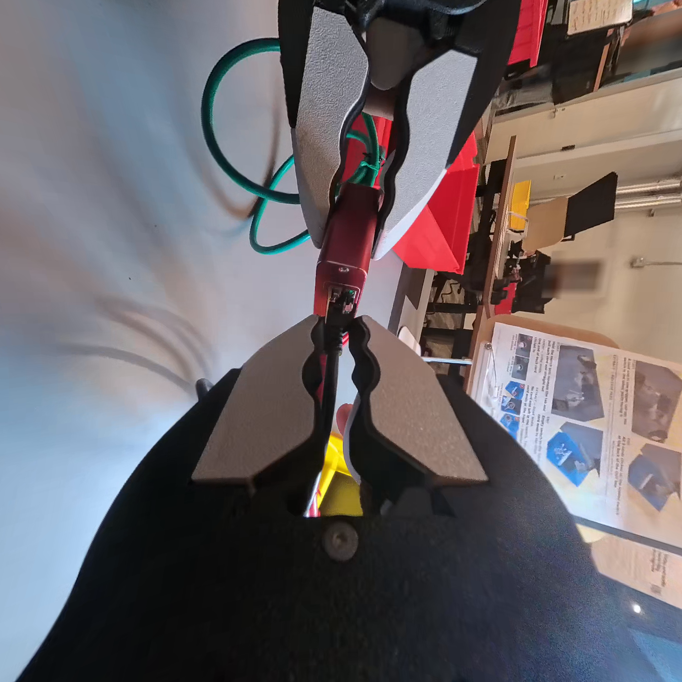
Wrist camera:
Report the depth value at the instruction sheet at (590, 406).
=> 18.8 in.
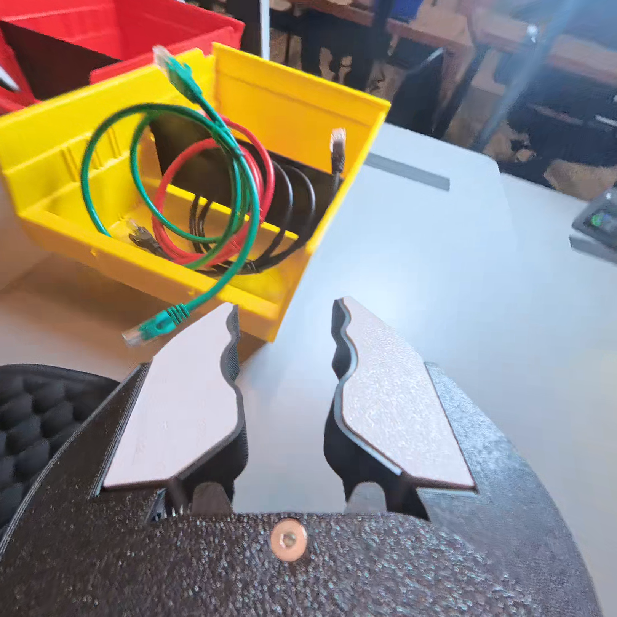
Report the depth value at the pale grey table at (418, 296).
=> 12.8 in.
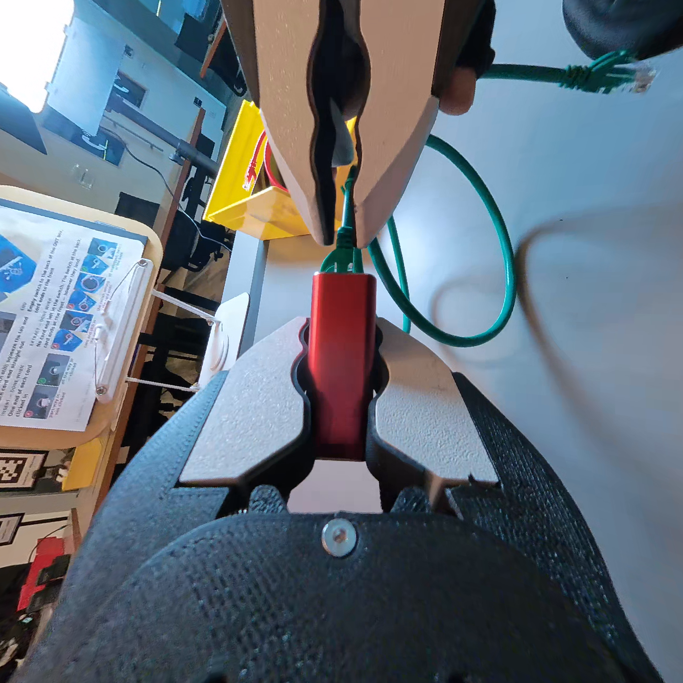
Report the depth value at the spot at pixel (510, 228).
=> 7.9 in.
